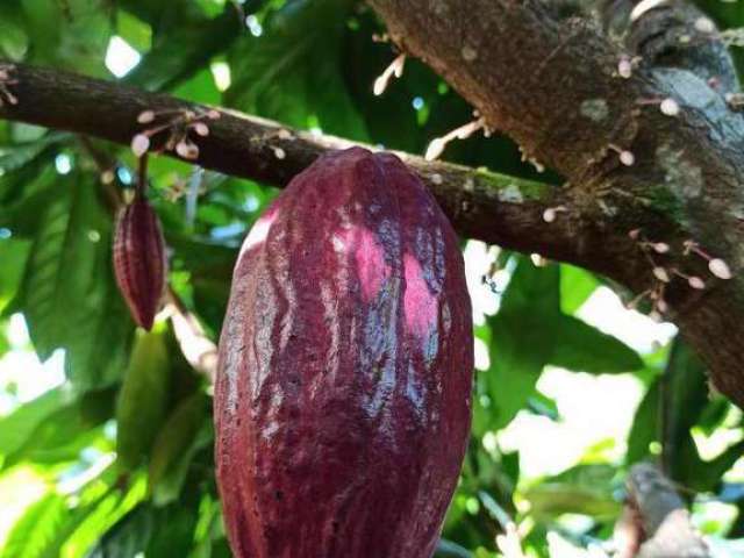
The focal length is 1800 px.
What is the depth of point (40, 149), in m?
1.634
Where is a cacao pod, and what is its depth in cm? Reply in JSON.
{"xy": [142, 398], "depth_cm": 165.0}
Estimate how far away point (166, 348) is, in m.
1.661
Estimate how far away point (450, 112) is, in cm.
170.5
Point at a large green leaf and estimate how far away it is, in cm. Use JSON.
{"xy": [76, 287], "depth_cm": 171.6}
